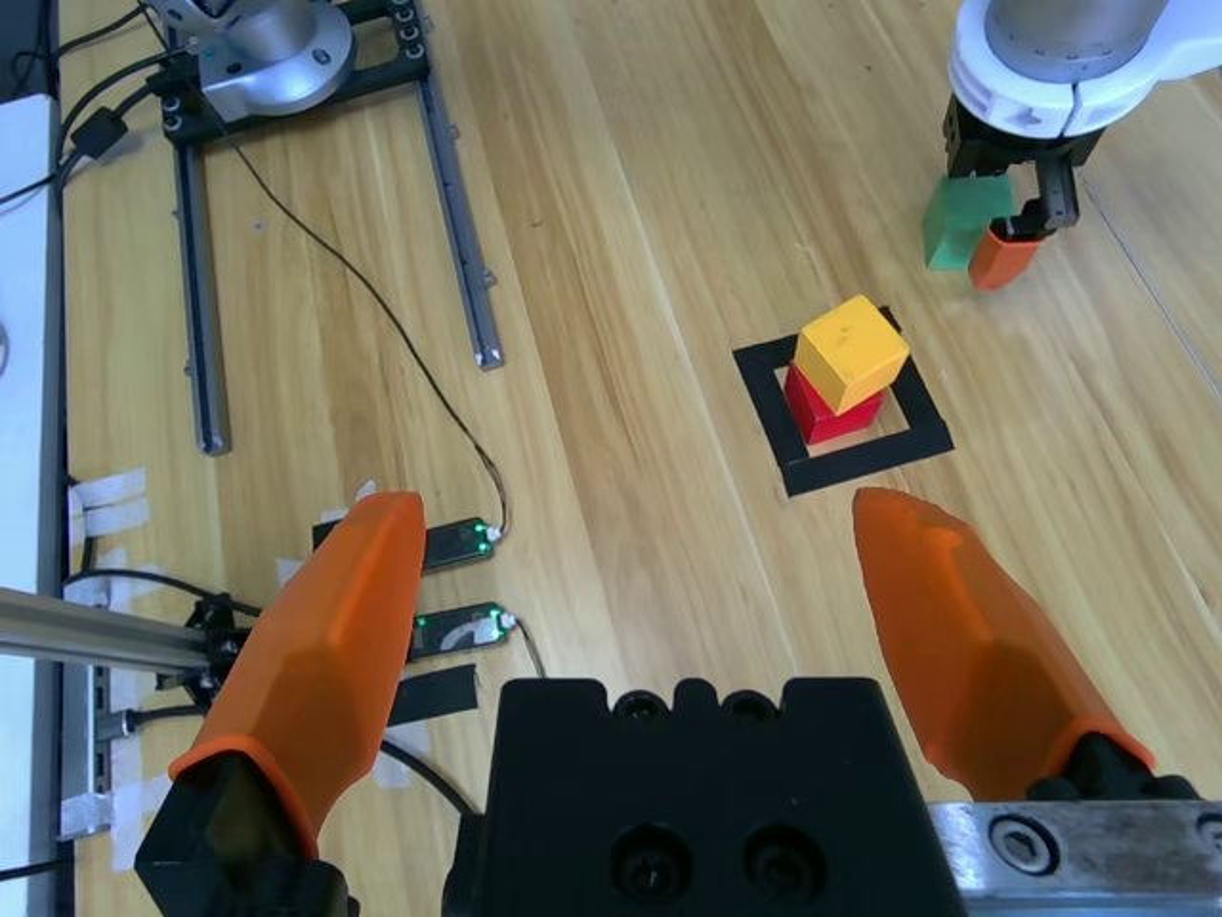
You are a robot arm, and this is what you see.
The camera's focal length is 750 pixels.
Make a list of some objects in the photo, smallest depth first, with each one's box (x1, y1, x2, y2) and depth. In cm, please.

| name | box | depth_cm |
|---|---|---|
| yellow cube | [794, 296, 909, 415] | 37.8 |
| red cube | [785, 363, 886, 445] | 41.6 |
| green block | [922, 176, 1018, 271] | 44.0 |

